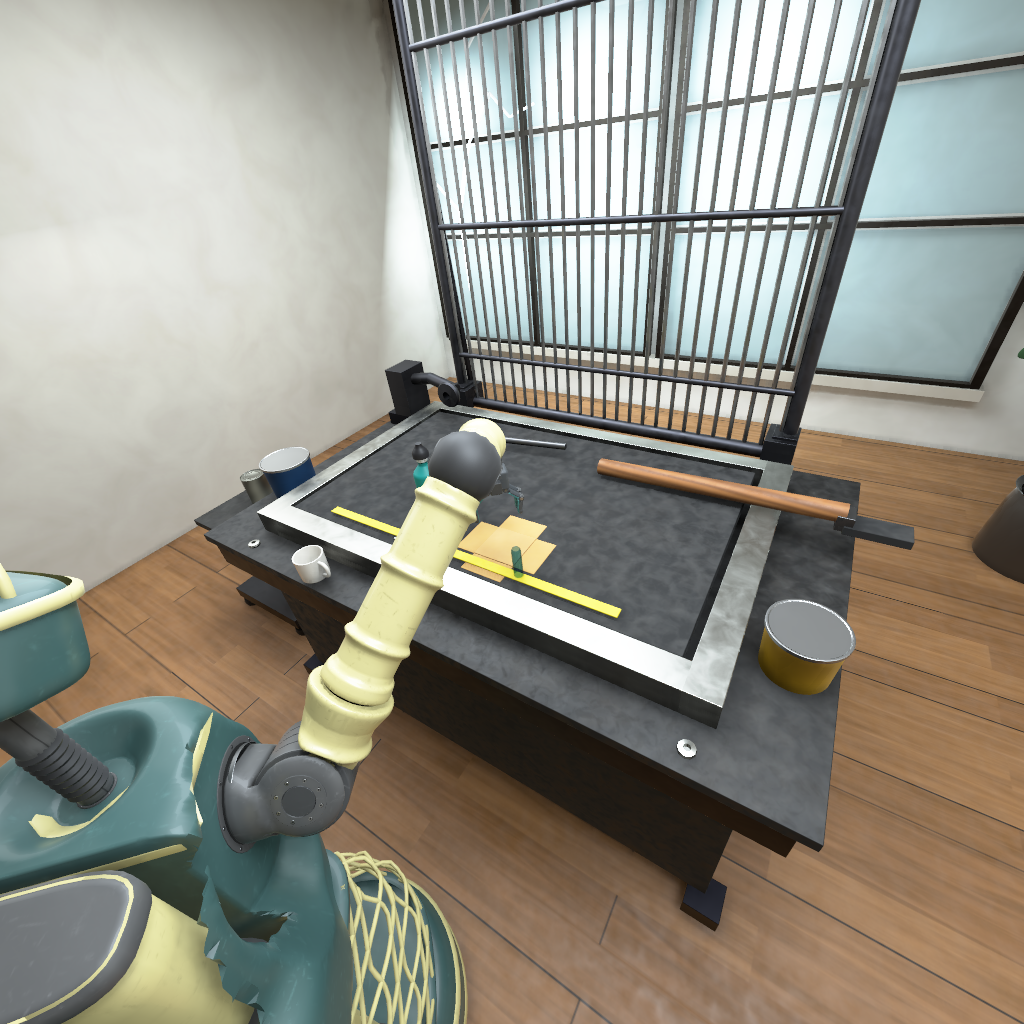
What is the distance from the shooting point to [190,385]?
303.7 cm

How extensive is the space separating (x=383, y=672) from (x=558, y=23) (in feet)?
5.948

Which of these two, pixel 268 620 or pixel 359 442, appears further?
pixel 268 620

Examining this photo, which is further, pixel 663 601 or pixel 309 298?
pixel 309 298

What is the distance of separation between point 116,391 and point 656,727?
328.2cm

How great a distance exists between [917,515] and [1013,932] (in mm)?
1992

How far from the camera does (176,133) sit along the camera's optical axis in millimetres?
2663

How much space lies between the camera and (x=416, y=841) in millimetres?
1619

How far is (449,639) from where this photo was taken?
1223 mm

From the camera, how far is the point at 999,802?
1547 millimetres

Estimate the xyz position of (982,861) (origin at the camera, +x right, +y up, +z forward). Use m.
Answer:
(1.406, -1.045, 1.432)

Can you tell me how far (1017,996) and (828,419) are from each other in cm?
307.6

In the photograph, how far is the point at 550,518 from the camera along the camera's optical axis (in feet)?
4.777

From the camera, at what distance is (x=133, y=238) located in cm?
261.8

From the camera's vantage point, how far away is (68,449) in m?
2.608

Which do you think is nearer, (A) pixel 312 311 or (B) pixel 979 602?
(B) pixel 979 602

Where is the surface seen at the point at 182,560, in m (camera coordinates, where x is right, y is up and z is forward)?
(-2.063, -0.304, 2.998)

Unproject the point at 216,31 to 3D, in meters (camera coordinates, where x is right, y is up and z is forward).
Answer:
(-1.666, 2.709, 2.700)

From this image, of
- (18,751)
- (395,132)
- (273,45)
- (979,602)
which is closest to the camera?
(18,751)

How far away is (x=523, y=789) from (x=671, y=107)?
3807mm

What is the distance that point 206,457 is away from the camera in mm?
3228

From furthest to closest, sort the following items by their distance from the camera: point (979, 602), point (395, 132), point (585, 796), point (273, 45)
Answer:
1. point (395, 132)
2. point (273, 45)
3. point (979, 602)
4. point (585, 796)

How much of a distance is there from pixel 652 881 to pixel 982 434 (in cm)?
337.9
